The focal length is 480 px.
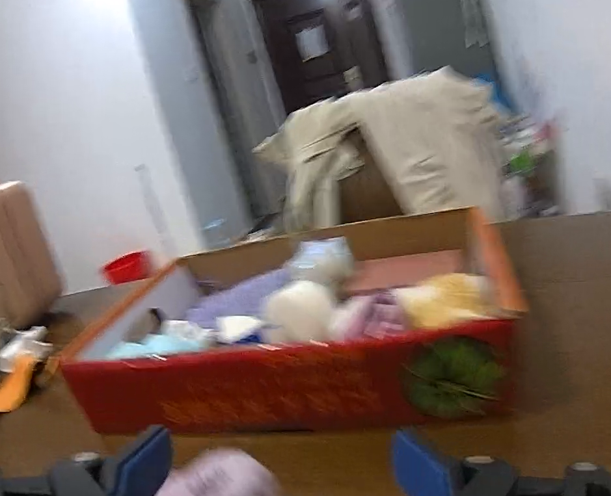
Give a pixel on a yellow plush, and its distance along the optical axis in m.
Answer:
[451,298], 0.304 m

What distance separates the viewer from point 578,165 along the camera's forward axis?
147.1 centimetres

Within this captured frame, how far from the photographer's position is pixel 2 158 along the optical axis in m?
3.043

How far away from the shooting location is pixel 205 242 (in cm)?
298.5

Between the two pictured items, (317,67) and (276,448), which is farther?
(317,67)

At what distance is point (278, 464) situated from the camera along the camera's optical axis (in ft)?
0.903

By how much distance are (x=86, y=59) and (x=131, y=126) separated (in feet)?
1.826

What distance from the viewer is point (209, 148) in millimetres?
3284

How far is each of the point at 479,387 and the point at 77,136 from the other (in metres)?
3.151

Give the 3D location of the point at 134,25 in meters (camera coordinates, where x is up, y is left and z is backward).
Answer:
(1.360, 0.984, -2.551)

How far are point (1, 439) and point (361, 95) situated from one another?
1.003 metres

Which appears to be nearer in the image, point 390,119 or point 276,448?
point 276,448

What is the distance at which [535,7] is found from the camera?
1512 millimetres

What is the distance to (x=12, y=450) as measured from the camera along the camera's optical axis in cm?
35.2

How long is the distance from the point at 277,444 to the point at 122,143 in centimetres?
286.0

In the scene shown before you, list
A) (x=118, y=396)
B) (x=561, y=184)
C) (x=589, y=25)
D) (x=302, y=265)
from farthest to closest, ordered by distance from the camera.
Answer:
(x=561, y=184), (x=589, y=25), (x=302, y=265), (x=118, y=396)

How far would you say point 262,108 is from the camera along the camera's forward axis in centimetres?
442.1

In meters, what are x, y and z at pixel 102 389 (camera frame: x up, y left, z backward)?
(-0.101, 0.151, -0.326)
